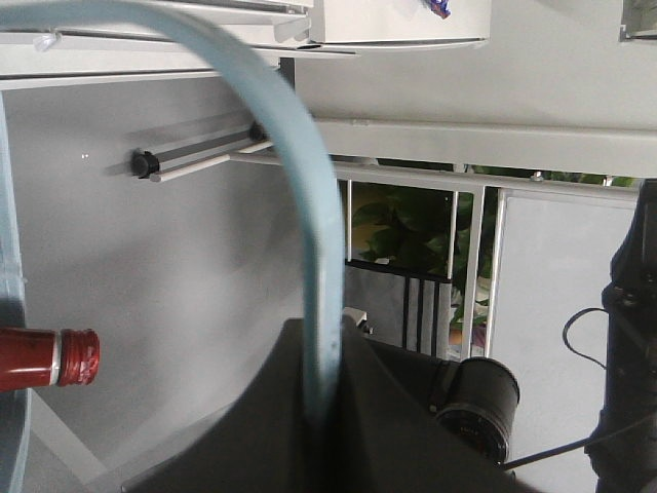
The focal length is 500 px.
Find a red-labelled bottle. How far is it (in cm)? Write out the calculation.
Location: (37, 358)
Endpoints: (50, 331), (50, 384)
Size in pixels = 384 - 331 = 53 px
True size ~ 2.6 cm
Depth = focal length * true size / size in pixels = 500 * 2.6 / 53 = 24.5 cm
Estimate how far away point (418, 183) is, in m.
1.195
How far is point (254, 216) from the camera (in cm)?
173.7
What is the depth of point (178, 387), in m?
1.478
